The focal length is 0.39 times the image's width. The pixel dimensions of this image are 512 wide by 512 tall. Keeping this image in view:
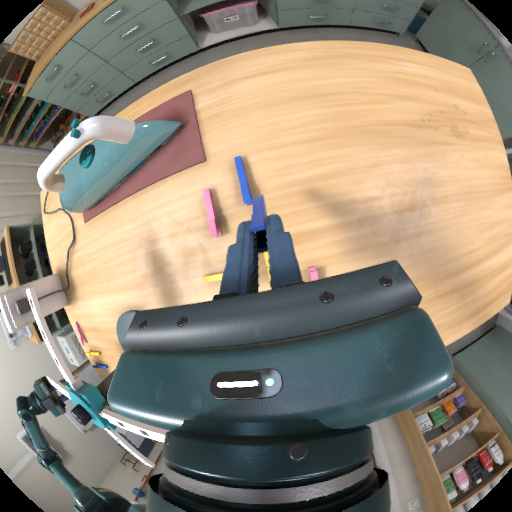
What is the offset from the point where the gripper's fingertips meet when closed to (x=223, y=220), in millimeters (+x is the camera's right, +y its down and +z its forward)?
(-52, -31, 135)

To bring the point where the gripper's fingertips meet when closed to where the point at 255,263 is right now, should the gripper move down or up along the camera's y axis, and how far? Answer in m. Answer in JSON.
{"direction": "down", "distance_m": 0.025}

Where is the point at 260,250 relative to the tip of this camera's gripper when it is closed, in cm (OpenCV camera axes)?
(-0.1, 1.7, -0.9)

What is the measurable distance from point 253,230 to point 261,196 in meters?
0.063

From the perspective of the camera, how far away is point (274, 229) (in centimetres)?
12.4

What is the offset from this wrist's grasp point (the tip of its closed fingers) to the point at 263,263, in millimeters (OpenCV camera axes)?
(7, 32, 139)

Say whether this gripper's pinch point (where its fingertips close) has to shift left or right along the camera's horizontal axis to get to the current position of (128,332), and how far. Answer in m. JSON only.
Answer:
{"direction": "left", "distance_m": 0.058}

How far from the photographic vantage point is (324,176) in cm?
25.5

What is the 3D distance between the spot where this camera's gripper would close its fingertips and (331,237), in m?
0.157

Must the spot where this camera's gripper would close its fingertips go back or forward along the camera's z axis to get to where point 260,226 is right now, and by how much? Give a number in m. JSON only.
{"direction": "back", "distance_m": 0.021}

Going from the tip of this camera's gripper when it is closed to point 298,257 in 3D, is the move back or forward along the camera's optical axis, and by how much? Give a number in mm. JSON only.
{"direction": "forward", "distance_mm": 131}

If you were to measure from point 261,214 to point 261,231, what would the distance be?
0.014 metres

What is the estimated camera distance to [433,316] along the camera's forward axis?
26.4 centimetres

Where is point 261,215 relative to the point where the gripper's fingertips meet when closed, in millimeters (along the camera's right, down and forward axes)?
(0, -9, -9)

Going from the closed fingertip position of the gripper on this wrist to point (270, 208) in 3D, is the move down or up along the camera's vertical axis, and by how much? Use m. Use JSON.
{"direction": "up", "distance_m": 0.046}

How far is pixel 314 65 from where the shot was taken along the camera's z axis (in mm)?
214

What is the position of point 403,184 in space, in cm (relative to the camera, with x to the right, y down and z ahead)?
(22.7, -11.0, 23.6)

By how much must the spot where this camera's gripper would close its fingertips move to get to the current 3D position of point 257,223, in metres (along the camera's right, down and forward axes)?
(-0.003, -0.001, -0.019)

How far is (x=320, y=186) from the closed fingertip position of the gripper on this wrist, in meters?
0.157
